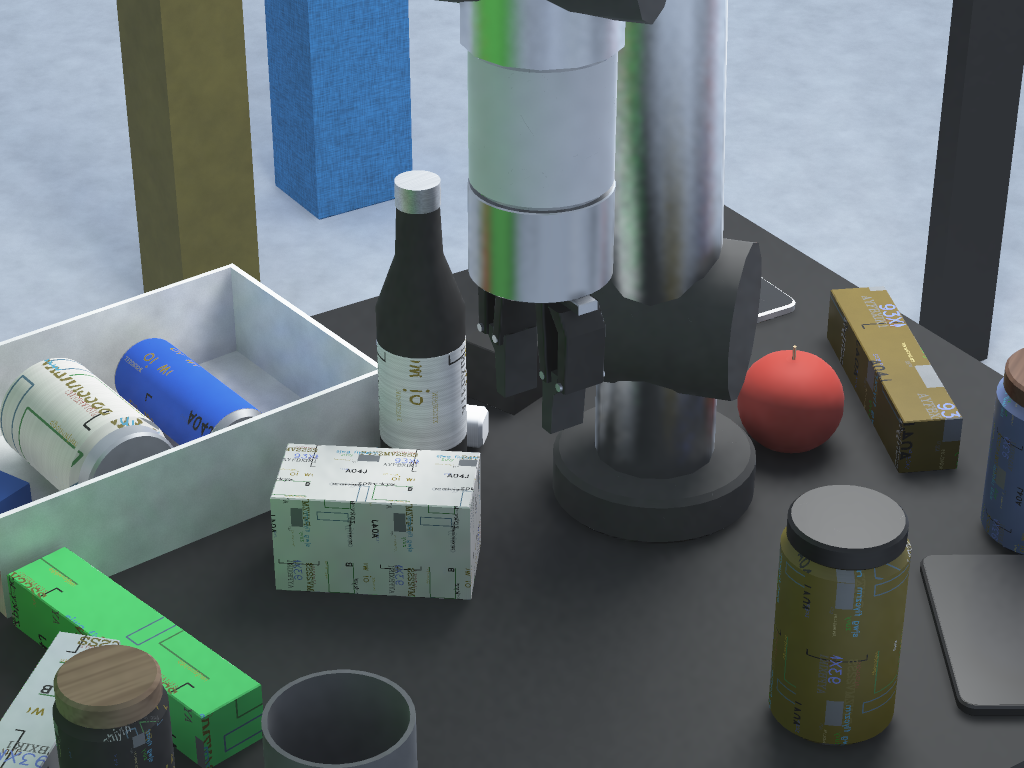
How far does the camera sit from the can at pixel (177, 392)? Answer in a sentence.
The range from the camera to the can at pixel (177, 392) is 5.2ft.
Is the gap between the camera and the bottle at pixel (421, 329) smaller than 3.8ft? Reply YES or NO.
NO
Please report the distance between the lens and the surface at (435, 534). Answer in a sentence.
The camera sees the surface at (435, 534) at a depth of 4.7ft.
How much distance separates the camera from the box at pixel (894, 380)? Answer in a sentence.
The z-distance from the camera to the box at pixel (894, 380) is 5.3ft.
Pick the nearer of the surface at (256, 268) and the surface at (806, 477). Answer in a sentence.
In the depth comparison of the surface at (256, 268) and the surface at (806, 477), the closer one is the surface at (806, 477).
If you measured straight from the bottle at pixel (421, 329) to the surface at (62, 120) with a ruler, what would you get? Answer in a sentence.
A string stretched from the bottle at pixel (421, 329) to the surface at (62, 120) would measure 7.9ft.
